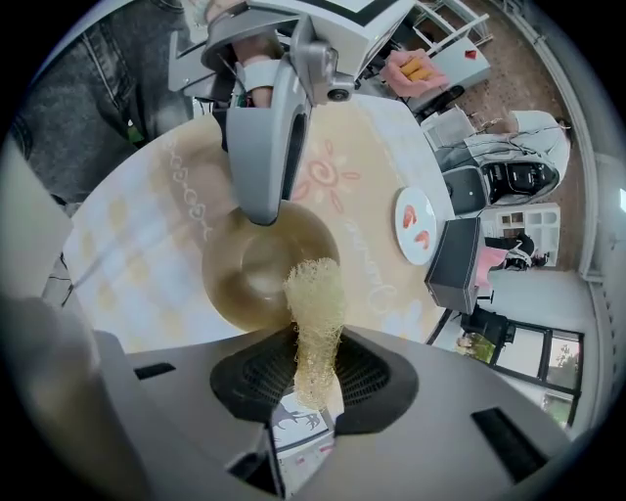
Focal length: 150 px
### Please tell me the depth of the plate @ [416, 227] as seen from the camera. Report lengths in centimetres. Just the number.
26.2

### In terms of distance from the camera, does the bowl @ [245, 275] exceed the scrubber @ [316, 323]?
yes

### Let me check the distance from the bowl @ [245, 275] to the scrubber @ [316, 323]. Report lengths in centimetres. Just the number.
10.0

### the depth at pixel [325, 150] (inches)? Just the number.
7.5

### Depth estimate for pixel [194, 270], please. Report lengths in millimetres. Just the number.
135

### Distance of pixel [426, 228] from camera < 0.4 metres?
yes

